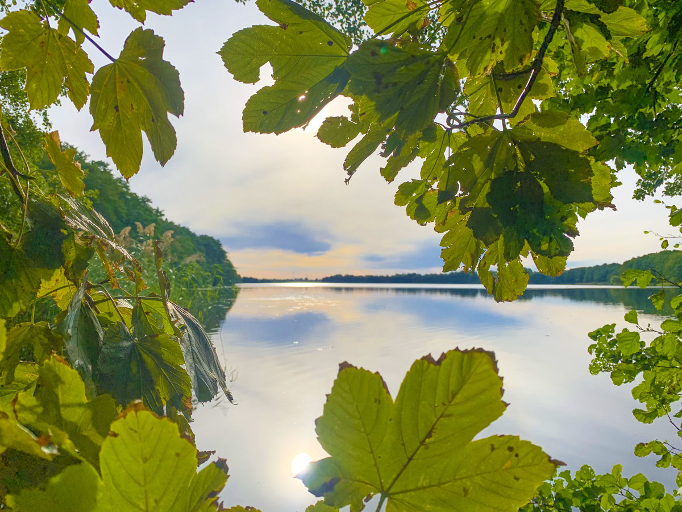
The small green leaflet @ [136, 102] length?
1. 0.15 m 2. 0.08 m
1

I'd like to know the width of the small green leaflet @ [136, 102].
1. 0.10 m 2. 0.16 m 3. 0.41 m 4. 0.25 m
1

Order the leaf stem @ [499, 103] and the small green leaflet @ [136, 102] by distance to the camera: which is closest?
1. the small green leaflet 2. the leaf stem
2

